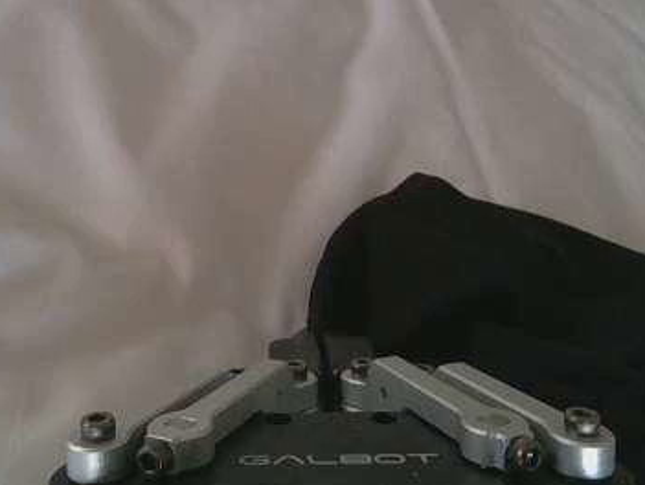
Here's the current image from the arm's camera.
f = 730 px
Ranking the spot at pixel column 120, row 72 and the spot at pixel column 56, row 456 by depth, the farther comes out as the spot at pixel column 120, row 72.
The z-distance from the camera to the spot at pixel column 592, row 269 is 29.8 centimetres.
From the lens, the spot at pixel column 199, row 151 is about 24.3 centimetres away.
From the camera's viewpoint, the farther of the spot at pixel column 131, row 8 and the spot at pixel column 471, row 100 is the spot at pixel column 471, row 100.
The spot at pixel column 548, row 168 appears at a camera distance of 35.1 centimetres.
Measured point to point, the spot at pixel column 131, row 8 and the spot at pixel column 471, row 100 are 17.2 centimetres apart.
The vector from the spot at pixel column 548, row 168 to the spot at pixel column 56, row 456 has a length of 27.1 centimetres.
